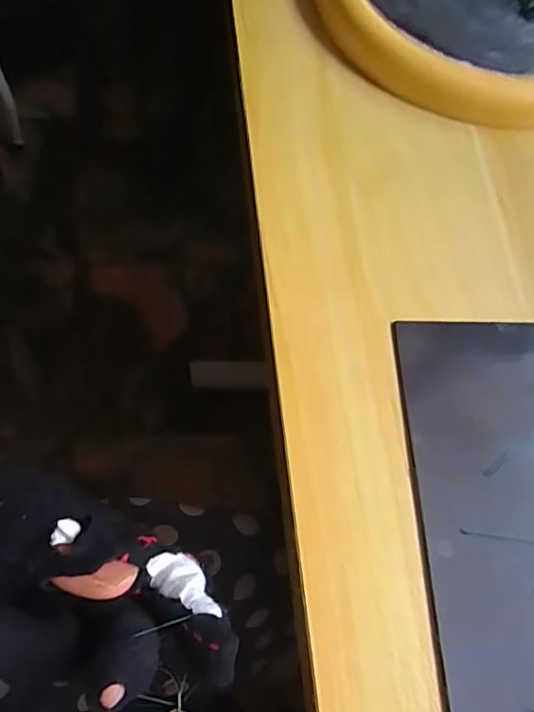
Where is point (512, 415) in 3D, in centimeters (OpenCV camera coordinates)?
(9.6, 2.9, 25.2)

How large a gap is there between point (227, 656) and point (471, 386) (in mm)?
150

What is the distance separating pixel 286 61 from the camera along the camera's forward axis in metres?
0.33

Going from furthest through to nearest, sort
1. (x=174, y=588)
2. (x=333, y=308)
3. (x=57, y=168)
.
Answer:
1. (x=57, y=168)
2. (x=333, y=308)
3. (x=174, y=588)

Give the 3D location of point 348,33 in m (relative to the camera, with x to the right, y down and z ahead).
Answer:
(0.033, -0.153, 0.331)

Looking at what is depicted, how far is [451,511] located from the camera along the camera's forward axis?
0.23 meters

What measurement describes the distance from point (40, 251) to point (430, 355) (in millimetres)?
1097

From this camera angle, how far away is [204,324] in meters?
1.17

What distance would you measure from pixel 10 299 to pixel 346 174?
3.276ft

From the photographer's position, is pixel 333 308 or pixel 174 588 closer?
pixel 174 588

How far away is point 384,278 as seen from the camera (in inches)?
10.90

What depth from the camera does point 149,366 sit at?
111.5 centimetres

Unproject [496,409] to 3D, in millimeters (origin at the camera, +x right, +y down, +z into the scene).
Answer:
(90, 26, 252)

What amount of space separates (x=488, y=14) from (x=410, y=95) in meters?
0.06

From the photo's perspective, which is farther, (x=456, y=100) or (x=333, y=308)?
(x=456, y=100)

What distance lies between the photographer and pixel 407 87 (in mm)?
328

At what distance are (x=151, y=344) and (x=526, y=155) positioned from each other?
89.1 centimetres

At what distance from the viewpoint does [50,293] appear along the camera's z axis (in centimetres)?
114.9

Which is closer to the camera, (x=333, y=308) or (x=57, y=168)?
(x=333, y=308)

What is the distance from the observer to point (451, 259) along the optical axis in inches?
11.18

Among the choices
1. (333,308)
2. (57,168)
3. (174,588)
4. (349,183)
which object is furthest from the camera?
(57,168)

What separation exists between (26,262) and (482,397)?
1120mm

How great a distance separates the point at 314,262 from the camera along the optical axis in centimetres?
27.4
